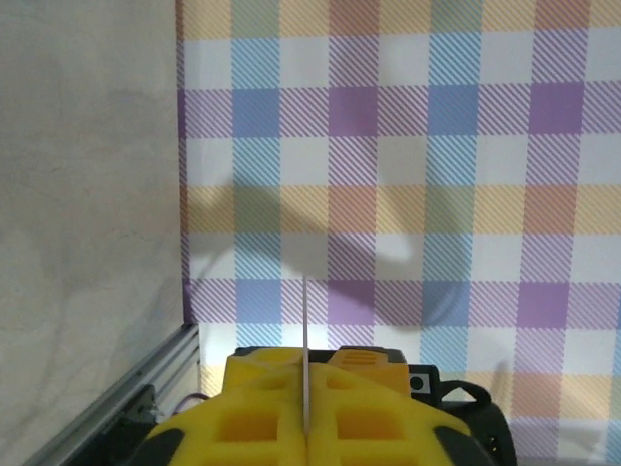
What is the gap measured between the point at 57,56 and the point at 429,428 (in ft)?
1.427

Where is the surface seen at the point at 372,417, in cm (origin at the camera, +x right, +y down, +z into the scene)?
(1.1, 3.3, 7.1)

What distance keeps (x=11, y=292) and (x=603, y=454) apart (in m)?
1.003

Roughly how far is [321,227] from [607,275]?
53.3cm

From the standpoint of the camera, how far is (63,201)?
0.367 m

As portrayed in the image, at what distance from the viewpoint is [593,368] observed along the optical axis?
74.6cm

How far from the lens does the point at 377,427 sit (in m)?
0.071

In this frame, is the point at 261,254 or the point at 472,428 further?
the point at 261,254

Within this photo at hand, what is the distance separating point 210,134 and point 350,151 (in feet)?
0.852

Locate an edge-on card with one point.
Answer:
[304, 314]

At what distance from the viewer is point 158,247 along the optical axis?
58.0 centimetres

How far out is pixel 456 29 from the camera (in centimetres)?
69.3

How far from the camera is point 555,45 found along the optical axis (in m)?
0.690

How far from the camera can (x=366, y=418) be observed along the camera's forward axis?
0.071 meters

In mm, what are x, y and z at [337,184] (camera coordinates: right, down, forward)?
(49, -89, 730)

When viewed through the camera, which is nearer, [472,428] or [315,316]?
[472,428]

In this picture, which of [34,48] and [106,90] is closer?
[34,48]

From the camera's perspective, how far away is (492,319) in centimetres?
74.6
